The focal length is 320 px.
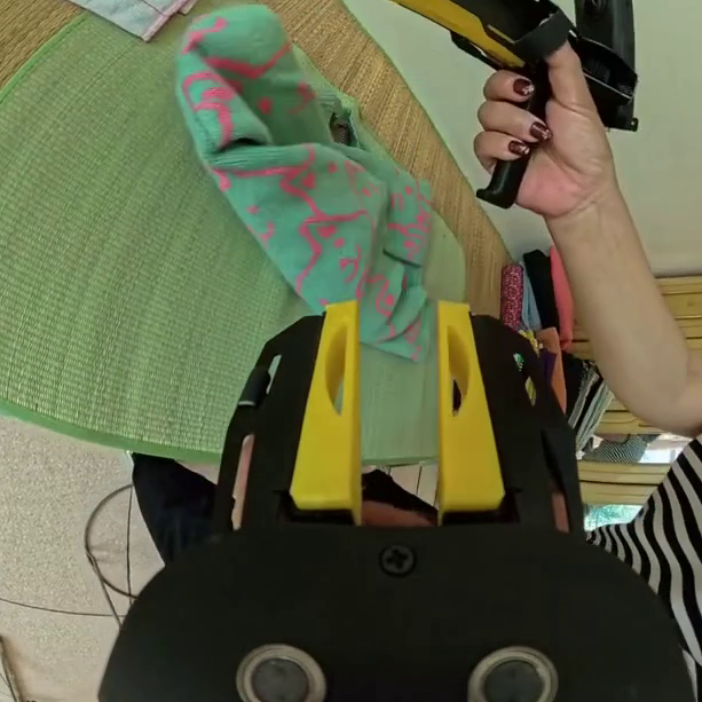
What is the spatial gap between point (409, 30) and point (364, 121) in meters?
0.311

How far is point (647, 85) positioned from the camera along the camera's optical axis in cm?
41.8

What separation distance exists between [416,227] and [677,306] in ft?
5.151

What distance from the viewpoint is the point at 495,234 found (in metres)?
1.284

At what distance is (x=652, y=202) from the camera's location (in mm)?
809

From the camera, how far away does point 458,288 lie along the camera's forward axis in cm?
99.6

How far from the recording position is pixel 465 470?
68 mm

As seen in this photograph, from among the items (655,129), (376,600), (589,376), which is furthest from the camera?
(589,376)

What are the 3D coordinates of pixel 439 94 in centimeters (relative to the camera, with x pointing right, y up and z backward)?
(23.4, 74.5, -72.8)

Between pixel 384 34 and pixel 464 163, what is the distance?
542 mm

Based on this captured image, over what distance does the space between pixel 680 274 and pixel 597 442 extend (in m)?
1.064

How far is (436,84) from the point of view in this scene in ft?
2.284

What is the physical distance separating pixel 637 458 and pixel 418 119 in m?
1.821

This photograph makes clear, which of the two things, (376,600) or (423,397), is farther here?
(423,397)

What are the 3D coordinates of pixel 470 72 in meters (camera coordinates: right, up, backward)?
(0.298, 0.751, -0.625)

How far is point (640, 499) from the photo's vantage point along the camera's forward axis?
1.116 m

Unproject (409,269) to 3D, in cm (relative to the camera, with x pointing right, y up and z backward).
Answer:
(13.5, 19.2, -73.7)

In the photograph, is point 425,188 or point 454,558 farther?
point 425,188

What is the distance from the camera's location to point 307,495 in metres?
0.069

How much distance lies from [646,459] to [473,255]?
1.387 metres

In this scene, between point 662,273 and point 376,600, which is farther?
point 662,273

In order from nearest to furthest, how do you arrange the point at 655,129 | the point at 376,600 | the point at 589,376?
the point at 376,600 < the point at 655,129 < the point at 589,376

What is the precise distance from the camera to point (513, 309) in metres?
1.287
